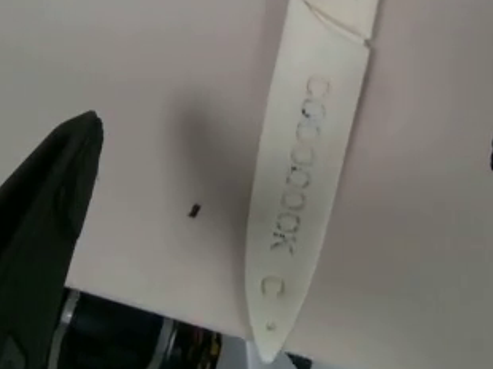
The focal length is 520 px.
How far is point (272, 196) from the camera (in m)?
0.169
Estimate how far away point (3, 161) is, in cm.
17.4
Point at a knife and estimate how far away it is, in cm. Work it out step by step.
Location: (333, 13)
Endpoints: (270, 91), (354, 112)
Apparent span = √((354 − 270)² + (112 − 91)²) = 87 px
Physical span ≈ 2.7 cm
Distance from the camera = focal length × physical span / apparent span = 520 × 2.7 / 87 = 16.1 cm
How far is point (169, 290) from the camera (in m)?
0.177
